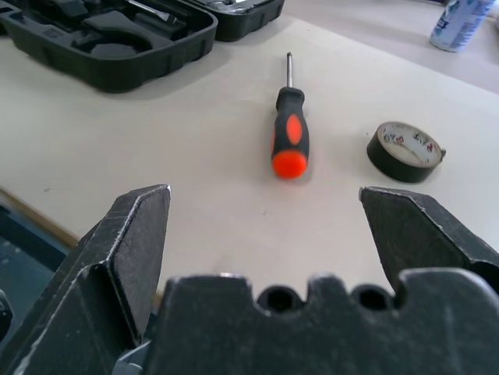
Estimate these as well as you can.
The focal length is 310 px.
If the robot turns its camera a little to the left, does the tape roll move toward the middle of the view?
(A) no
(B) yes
A
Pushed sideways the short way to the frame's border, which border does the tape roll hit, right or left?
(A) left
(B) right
B
